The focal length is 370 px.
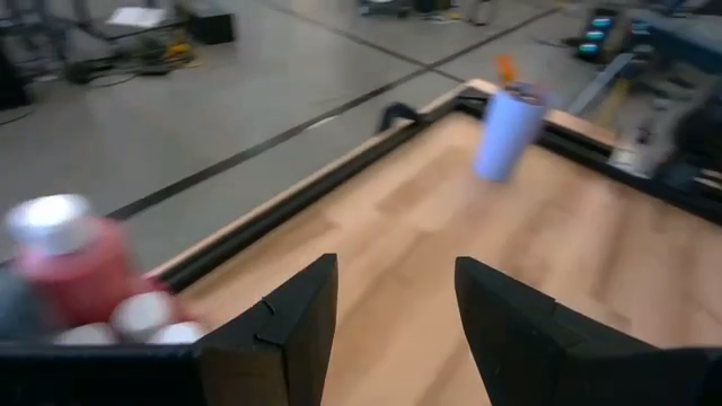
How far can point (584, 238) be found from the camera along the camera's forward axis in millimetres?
474

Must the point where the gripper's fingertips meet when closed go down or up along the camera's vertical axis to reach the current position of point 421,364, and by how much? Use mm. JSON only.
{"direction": "down", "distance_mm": 122}

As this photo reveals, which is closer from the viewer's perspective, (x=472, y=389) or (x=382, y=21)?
(x=472, y=389)

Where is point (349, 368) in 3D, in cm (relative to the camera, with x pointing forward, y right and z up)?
(31.6, -1.3, -14.0)

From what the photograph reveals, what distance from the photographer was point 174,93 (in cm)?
229.2

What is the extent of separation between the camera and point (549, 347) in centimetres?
6.1

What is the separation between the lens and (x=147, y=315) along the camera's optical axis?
0.224 m

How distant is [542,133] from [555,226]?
8.86 inches

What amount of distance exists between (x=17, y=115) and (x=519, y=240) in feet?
8.370

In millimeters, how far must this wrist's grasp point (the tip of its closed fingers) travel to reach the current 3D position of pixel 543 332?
51

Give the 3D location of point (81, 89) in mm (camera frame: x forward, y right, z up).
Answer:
(2186, -1709, 706)

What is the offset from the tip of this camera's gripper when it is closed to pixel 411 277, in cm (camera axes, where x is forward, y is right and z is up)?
(28.5, 4.1, -5.8)

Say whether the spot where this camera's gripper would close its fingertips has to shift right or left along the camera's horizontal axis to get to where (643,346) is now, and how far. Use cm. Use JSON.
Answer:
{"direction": "right", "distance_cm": 3.5}

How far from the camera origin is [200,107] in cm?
219.7

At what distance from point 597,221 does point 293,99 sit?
2.176 m

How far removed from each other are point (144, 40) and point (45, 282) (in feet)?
10.388

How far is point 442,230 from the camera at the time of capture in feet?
1.490

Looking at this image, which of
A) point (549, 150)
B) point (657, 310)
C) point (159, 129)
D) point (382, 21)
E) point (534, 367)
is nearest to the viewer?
point (534, 367)

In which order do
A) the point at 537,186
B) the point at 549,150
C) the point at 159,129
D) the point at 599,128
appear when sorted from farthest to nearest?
the point at 159,129
the point at 599,128
the point at 549,150
the point at 537,186

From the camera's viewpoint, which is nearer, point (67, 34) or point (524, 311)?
point (524, 311)

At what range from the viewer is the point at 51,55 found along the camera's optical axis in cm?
221.6

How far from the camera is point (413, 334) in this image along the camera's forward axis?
346mm

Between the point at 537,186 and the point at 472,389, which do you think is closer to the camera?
the point at 472,389

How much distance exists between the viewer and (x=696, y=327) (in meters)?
0.389

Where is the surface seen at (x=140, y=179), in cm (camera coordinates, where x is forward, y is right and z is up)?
(168.4, -103.9, 12.3)

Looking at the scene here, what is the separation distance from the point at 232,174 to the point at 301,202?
1.462m

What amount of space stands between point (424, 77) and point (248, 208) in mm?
1904
